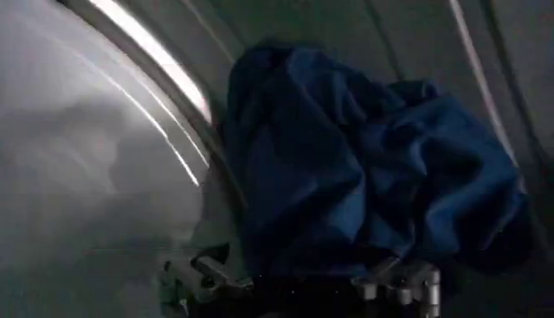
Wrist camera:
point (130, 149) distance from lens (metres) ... 0.168
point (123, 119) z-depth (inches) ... 6.4
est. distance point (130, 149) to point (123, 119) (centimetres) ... 1.7
